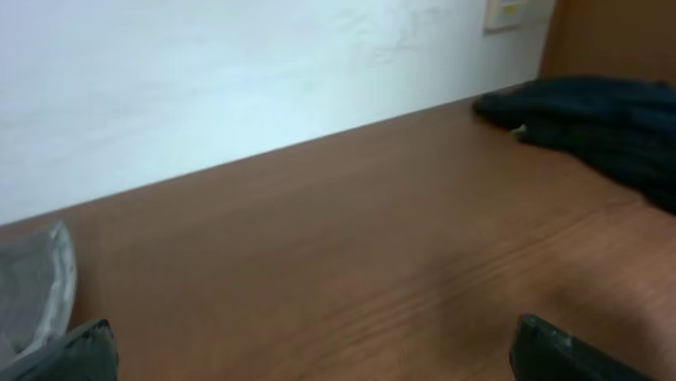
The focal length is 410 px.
Operator: Tell me how far into the scene the surface at column 611, row 70 sits, measured from the camera.
Options: 151 inches | 73 inches | 35 inches
Robot: 35 inches
Operator: Which of the surface at column 129, row 160 and the surface at column 489, row 240 is the camera farther from?
Options: the surface at column 489, row 240 | the surface at column 129, row 160
Robot: the surface at column 129, row 160
Operator: What distance separates the surface at column 323, row 352 from the camera?
Options: 19 inches | 10 inches | 14 inches | 27 inches
Robot: 14 inches
Operator: I want the one farther from the camera, the surface at column 85, row 353 or the surface at column 337, row 207.
Options: the surface at column 337, row 207 | the surface at column 85, row 353
Robot: the surface at column 337, row 207
